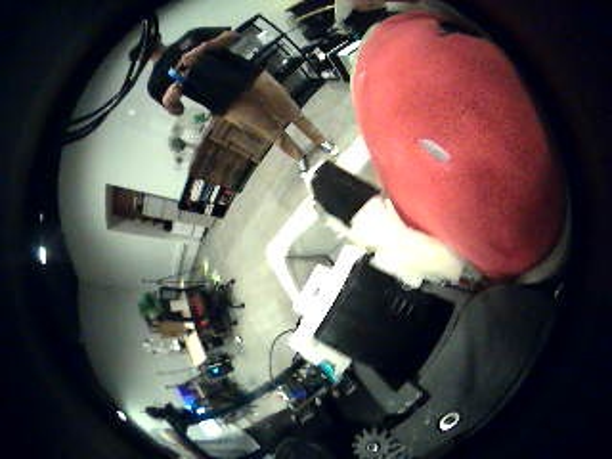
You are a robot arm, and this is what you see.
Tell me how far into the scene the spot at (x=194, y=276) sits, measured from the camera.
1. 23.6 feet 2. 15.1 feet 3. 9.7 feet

3

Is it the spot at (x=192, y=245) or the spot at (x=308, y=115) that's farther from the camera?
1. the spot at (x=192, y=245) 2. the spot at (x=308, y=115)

1

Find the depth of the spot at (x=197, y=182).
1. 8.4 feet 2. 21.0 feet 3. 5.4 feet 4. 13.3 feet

3

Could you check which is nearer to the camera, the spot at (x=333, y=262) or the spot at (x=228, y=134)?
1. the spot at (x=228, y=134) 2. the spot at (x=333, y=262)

2

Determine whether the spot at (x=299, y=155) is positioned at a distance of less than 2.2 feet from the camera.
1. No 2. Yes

1

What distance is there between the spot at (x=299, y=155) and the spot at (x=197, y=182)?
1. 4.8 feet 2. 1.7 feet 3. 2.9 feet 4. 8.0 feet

1

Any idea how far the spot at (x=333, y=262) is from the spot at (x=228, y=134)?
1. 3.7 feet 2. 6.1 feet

2

